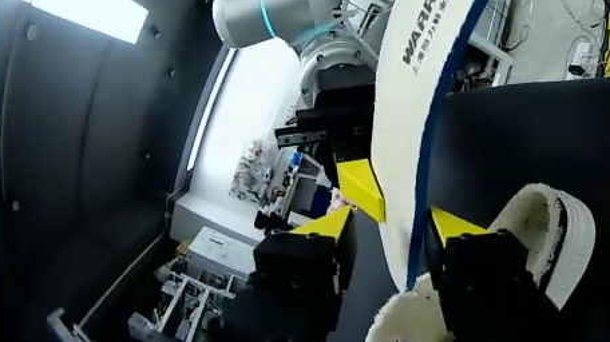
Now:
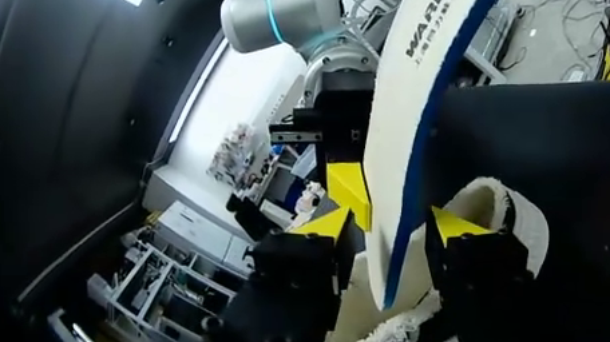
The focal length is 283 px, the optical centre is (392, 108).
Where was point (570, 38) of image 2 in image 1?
[570, 9]
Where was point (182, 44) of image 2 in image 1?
[185, 72]
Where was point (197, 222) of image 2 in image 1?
[227, 244]
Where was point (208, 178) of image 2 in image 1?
[231, 199]
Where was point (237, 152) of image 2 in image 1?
[256, 169]
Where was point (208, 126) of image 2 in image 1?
[222, 147]
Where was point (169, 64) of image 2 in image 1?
[175, 94]
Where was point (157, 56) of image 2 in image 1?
[161, 88]
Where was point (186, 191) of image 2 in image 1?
[212, 216]
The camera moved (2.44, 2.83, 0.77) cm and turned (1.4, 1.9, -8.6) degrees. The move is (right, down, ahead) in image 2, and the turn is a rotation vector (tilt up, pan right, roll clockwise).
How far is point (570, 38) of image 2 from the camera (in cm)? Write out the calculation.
Same point in image 1: (570, 9)
Lens distortion: too large to triangulate
Estimated depth ≈ 127.7 cm
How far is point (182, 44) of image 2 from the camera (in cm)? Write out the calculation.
Same point in image 1: (185, 72)
Lens distortion: too large to triangulate
Estimated depth ≈ 349.3 cm
